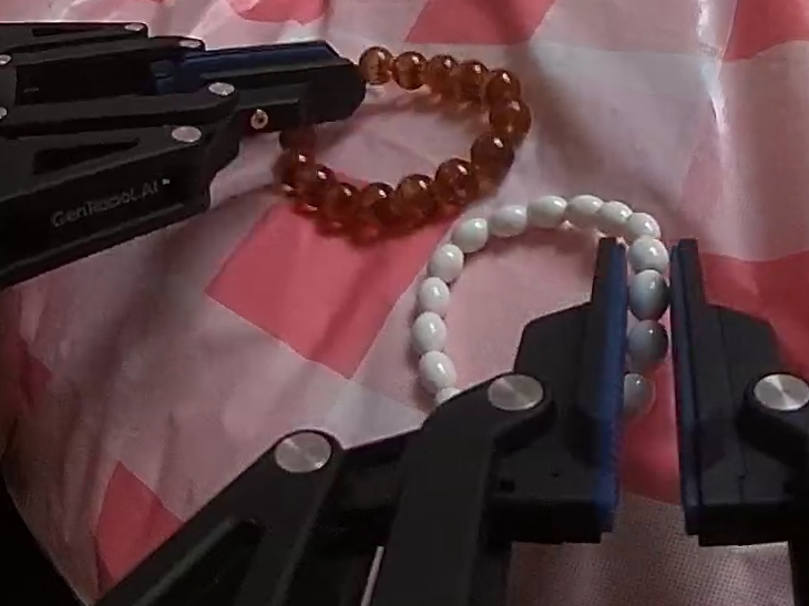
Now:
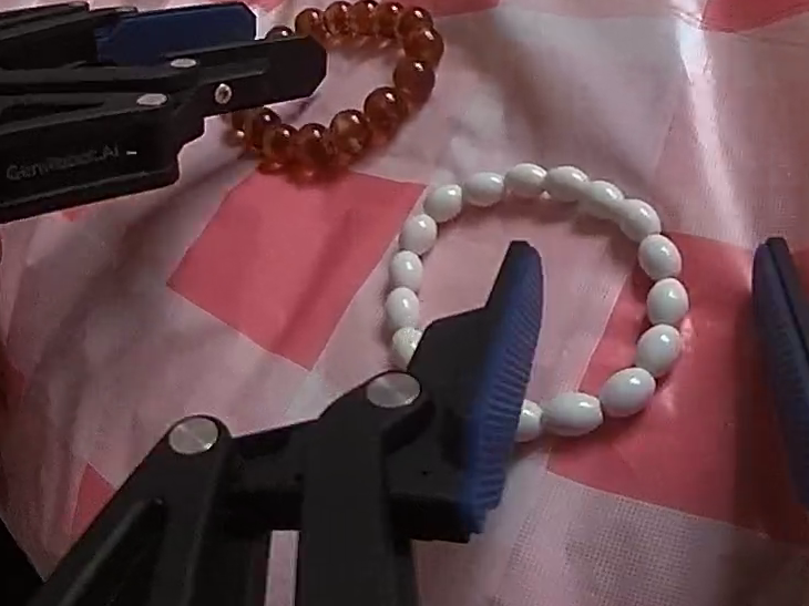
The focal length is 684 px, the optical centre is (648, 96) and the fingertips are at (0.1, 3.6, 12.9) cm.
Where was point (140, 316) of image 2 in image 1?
[176, 321]
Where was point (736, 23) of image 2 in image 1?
[758, 60]
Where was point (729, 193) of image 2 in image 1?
[753, 219]
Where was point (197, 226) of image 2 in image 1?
[235, 238]
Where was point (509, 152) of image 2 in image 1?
[540, 180]
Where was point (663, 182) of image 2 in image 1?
[689, 208]
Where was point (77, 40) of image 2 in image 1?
[113, 68]
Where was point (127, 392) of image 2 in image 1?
[162, 393]
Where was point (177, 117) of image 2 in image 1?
[211, 152]
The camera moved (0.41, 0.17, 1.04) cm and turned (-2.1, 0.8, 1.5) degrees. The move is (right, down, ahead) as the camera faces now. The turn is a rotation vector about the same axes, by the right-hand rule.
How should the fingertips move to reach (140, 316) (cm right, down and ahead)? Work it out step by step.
Same point in image 1: (176, 321)
Lens distortion: too large to triangulate
Estimated depth ≈ 13.3 cm
Right of the camera ≈ -13.1 cm
Down from the camera ≈ 5.7 cm
From the fingertips = (right, down, depth) − fingertips = (-13.1, 5.7, 13.3) − (0.1, 3.6, 12.9) = (-13.2, 2.1, 0.4) cm
Between the fingers? no
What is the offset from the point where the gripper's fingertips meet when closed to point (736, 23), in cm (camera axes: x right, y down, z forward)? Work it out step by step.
Same point in image 1: (758, 60)
Lens distortion: small
Corrected for the turn = (758, 60) rotated by (2.1, -0.8, -1.5) degrees = (747, 32)
Parallax in x = 747 − 736 = 11 px
Pixels from centre = 747 − 648 = 99 px
Depth = (focal length × move right − pixels from centre × move ahead) ÷ parallax = (684 × 0.41 − 99 × 1.04) ÷ 11 = (280.44 − 102.96) ÷ 11 = 177.48 ÷ 11 = 16.1 cm
Right of the camera = (x − centre x) × depth ÷ focal length = (736 − 648) × 16.1 ÷ 684 = 2.1 cm
Down from the camera = (y − centre y) × depth ÷ focal length = (23 − 96) × 16.1 ÷ 684 = -1.7 cm
From the fingertips = (right, down, depth) − fingertips = (2.1, -1.7, 16.1) − (0.1, 3.6, 12.9) = (2.0, -5.3, 3.2) cm
Between the fingers? no
